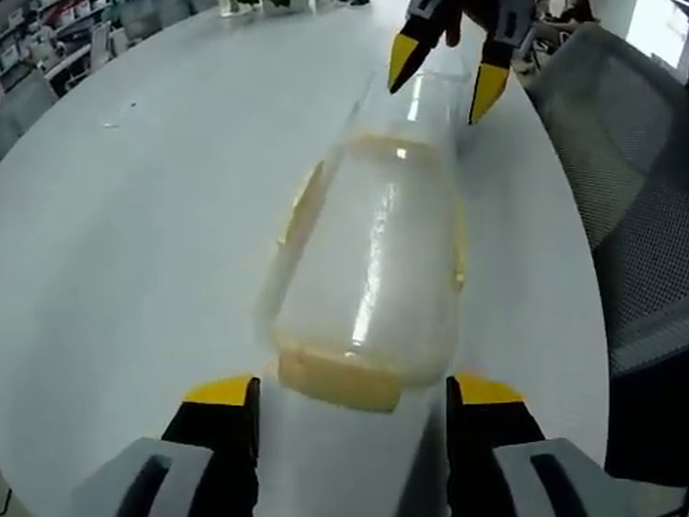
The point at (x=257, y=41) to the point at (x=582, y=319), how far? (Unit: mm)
Looks like 658 mm.
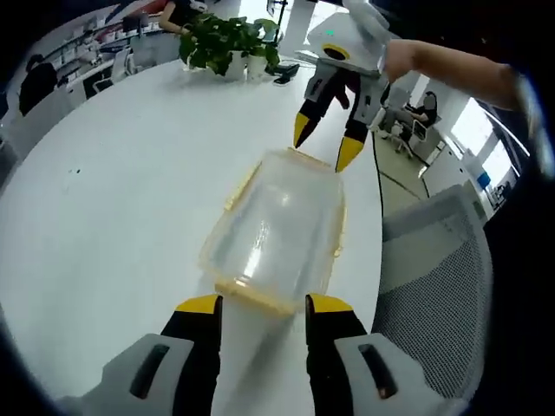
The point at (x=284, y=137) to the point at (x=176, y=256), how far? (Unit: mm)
Looks like 313 mm.
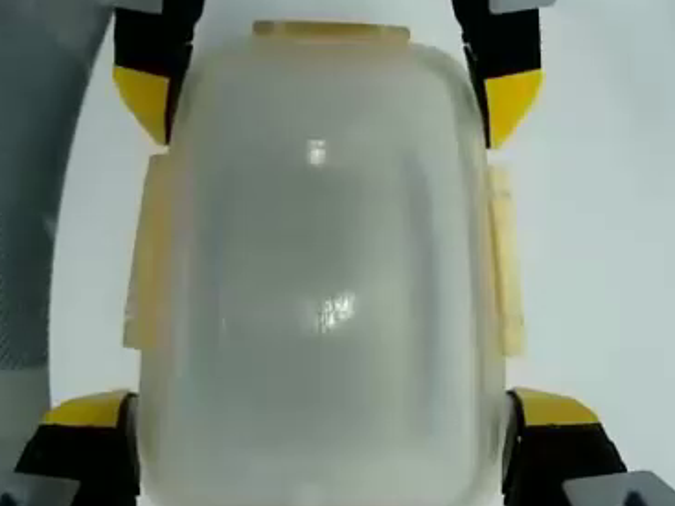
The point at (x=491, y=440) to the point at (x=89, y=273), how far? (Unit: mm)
Looks like 196 mm.
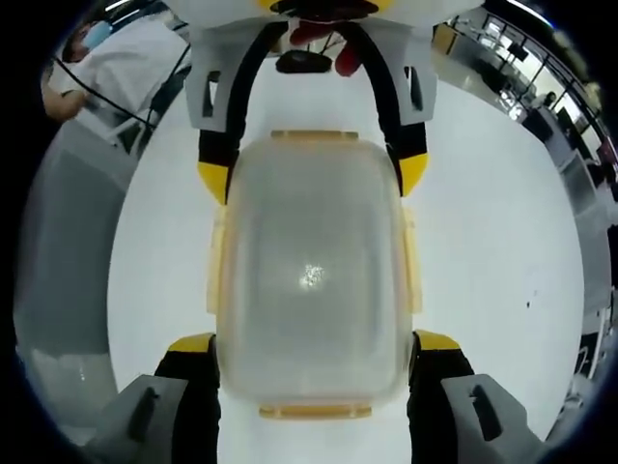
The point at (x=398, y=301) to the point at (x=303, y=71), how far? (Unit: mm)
Looks like 373 mm.
